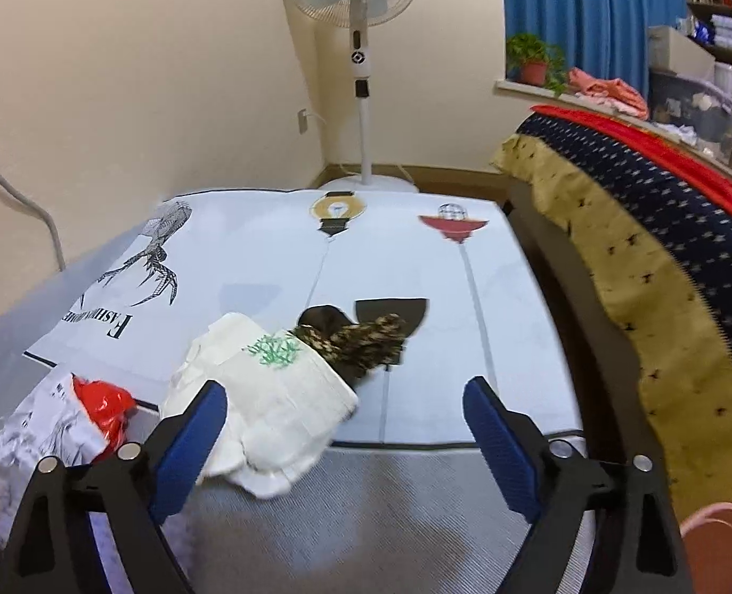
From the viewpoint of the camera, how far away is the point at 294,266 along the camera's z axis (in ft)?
0.99

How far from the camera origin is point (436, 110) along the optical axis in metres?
1.19

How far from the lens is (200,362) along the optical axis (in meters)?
0.18

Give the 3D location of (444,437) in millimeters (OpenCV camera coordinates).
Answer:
(44, 77, 165)

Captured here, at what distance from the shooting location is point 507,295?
0.826 feet

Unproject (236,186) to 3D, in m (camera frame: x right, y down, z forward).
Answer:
(-0.287, -0.251, 0.664)

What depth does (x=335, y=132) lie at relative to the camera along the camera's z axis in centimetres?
128.4

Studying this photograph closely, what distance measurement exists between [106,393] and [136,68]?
44.2 cm

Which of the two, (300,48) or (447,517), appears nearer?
(447,517)

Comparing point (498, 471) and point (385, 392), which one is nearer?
point (498, 471)

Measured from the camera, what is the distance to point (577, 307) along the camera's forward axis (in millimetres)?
516

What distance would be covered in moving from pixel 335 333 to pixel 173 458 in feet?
0.37

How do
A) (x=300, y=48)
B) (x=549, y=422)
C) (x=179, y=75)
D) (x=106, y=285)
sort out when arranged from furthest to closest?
(x=300, y=48), (x=179, y=75), (x=106, y=285), (x=549, y=422)

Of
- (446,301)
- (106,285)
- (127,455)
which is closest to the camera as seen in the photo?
(127,455)

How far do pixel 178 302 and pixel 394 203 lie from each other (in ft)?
0.86

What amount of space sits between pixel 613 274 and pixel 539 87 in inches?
51.43

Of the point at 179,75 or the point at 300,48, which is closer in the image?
the point at 179,75

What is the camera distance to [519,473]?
0.07 metres

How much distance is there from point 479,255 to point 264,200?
27.3 centimetres

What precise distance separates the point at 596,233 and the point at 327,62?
119.1 cm

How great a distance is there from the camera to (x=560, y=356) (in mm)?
198

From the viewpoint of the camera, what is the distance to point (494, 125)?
1202mm

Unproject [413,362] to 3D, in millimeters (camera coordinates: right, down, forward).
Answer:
(31, 42, 208)
